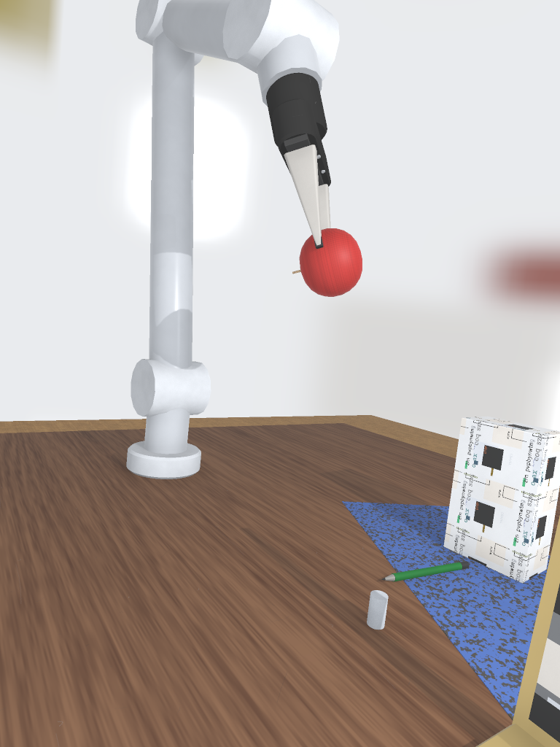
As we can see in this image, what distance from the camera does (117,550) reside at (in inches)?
19.59

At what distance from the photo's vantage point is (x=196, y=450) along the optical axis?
2.615 ft

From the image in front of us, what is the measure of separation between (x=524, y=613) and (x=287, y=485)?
392 mm

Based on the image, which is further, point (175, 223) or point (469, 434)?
point (175, 223)

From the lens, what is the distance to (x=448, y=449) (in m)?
4.980

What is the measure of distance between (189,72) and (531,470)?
2.608 ft

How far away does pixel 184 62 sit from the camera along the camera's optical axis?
2.554ft

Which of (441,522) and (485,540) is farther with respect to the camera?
(441,522)

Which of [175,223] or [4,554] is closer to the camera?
[4,554]

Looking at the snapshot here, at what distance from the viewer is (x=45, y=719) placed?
0.283m

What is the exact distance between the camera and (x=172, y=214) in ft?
2.489

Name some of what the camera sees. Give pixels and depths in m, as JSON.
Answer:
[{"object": "cap", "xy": [377, 610], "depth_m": 0.406}, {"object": "pen", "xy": [427, 571], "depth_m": 0.510}]

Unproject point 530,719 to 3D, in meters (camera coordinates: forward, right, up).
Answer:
(0.297, 0.159, -0.220)

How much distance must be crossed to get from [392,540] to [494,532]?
12.2cm

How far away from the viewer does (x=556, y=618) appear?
0.295 m

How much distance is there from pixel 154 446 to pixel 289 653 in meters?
0.456

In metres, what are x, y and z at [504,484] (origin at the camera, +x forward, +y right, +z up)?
(0.537, 0.258, -0.127)

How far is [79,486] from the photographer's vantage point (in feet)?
2.198
